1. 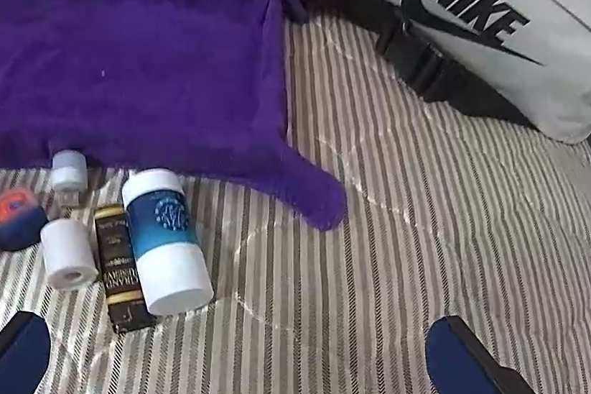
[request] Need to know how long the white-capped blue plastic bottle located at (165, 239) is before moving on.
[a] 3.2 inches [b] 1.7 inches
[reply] [a]
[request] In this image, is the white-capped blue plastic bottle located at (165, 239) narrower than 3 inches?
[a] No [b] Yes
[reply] [b]
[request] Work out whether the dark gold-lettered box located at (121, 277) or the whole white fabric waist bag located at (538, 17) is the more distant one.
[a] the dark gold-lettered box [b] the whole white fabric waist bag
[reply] [b]
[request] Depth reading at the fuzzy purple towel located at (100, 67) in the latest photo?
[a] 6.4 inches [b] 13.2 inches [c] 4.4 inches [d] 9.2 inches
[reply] [b]
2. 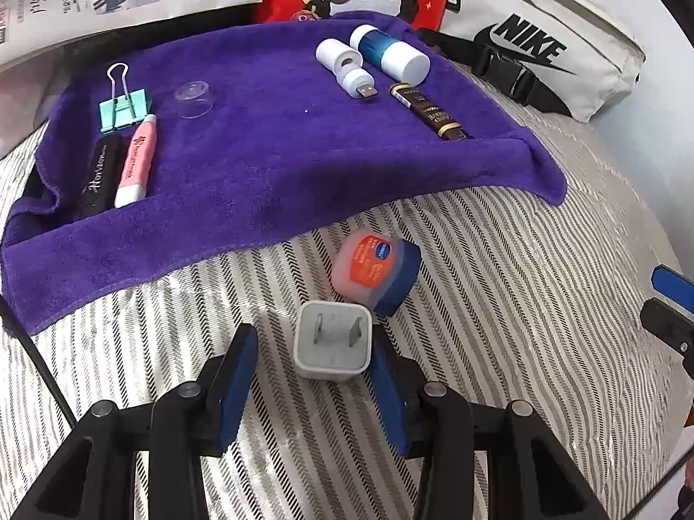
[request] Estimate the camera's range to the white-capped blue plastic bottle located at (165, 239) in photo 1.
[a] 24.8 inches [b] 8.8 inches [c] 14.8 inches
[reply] [b]
